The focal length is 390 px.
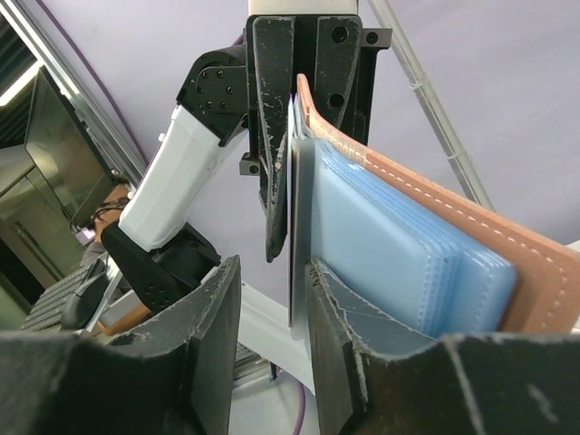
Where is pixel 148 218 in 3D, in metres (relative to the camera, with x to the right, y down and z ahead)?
(-0.151, 0.001, 0.412)

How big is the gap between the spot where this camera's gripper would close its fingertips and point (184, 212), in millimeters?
283

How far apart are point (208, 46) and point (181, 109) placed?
0.378 metres

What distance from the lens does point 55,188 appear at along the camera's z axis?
0.775 m

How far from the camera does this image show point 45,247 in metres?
4.680

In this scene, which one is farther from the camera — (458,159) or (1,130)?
(1,130)

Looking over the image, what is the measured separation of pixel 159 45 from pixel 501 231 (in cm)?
70.1

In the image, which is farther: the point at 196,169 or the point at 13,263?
the point at 13,263

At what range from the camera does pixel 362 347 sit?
67mm

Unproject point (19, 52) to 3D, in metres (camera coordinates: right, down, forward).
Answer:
(-2.146, -1.312, 3.013)

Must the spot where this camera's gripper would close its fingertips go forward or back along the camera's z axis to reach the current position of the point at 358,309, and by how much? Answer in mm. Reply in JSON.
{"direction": "back", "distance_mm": 57}

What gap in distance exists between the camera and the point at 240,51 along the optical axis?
309mm

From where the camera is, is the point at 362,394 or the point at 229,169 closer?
the point at 362,394

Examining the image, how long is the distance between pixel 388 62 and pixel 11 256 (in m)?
5.459

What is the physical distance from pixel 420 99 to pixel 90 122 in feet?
1.867

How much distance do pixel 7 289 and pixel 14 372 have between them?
5.853 metres

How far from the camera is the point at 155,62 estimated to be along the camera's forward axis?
676mm

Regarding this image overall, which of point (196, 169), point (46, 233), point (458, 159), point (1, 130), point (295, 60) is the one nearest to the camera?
point (295, 60)

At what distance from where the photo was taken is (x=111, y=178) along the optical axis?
0.591m

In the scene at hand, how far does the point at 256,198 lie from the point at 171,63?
279mm

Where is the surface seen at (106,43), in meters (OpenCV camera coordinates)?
(-0.324, -0.306, 0.677)

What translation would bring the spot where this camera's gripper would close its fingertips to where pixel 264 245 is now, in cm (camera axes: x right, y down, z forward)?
(-4.5, 3.7, 62.0)

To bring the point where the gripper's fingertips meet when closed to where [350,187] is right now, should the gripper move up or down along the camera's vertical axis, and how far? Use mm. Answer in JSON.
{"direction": "up", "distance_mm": 27}

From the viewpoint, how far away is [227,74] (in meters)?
0.297

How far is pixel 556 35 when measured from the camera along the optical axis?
0.573m

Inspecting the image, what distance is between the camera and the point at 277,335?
438 millimetres

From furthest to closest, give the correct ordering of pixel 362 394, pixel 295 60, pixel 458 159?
pixel 458 159 → pixel 295 60 → pixel 362 394
